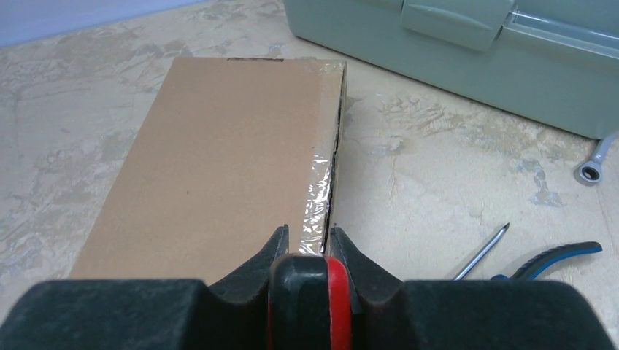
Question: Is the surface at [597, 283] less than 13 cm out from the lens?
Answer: no

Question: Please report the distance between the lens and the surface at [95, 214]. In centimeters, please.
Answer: The surface at [95, 214] sits about 31.7 cm away.

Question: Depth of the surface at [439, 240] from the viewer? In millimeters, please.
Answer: It's roughly 297 mm from the lens.

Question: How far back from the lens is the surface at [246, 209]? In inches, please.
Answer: 9.5 in or so.

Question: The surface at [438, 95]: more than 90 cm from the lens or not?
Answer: no

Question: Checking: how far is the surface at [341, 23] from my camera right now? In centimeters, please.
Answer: About 36.8 cm from the camera.

